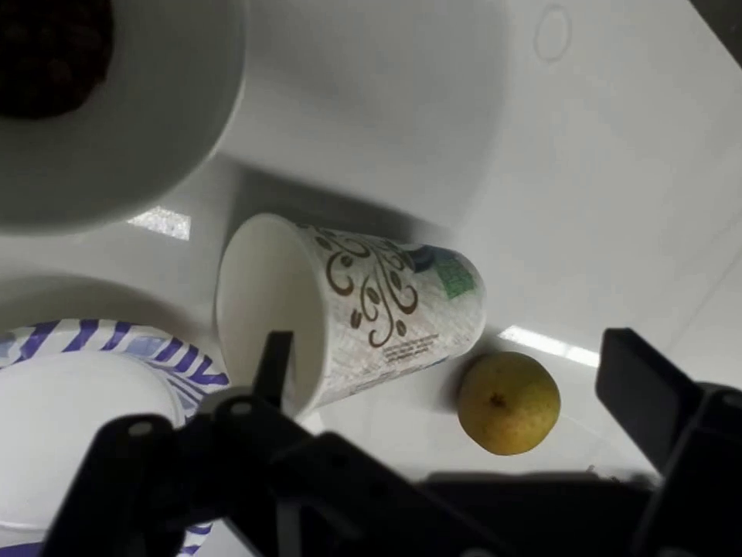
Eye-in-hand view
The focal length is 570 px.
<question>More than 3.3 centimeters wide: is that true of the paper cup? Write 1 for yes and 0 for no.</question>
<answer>1</answer>
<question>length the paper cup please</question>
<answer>around 12.8 centimeters</answer>
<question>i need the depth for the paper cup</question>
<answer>around 23.5 centimeters</answer>
